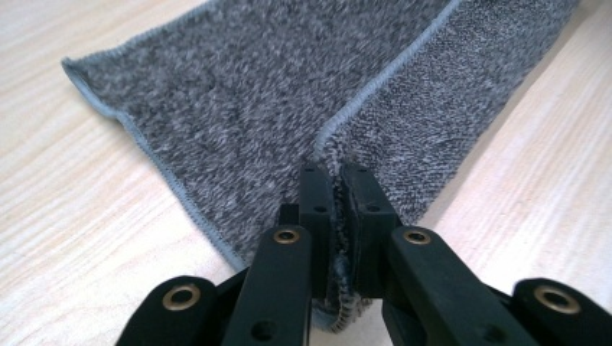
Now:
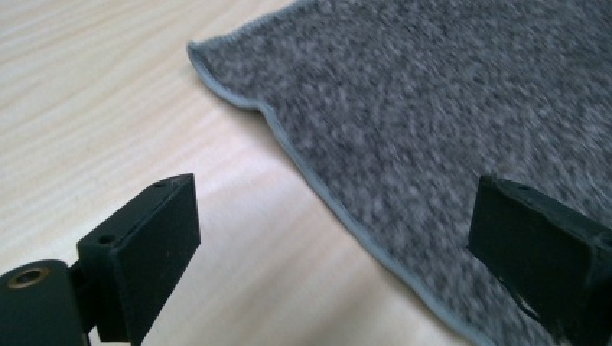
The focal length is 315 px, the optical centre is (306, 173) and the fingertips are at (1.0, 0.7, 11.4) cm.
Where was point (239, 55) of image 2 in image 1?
[119, 68]
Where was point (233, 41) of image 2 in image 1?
[117, 55]
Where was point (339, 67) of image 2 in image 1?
[216, 70]
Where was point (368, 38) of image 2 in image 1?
[250, 41]
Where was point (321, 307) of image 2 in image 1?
out of view
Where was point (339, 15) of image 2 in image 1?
[229, 22]
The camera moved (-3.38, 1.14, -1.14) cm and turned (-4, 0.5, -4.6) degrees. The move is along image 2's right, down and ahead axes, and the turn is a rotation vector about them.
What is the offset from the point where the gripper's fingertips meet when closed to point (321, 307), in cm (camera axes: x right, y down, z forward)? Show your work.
Same point in image 1: out of view, so can't triangulate
Depth by eye ≈ 12.7 cm
Right of the camera = (x - centre x) · depth / focal length = (321 - 306) · 12.7 / 315 = 0.6 cm
Down from the camera = (y - centre y) · depth / focal length = (307 - 173) · 12.7 / 315 = 5.4 cm
Offset = (right, down, depth) - fingertips = (0.6, 5.4, 12.7) - (1.0, 0.7, 11.4) = (-0.4, 4.7, 1.3) cm
Between the fingers? no
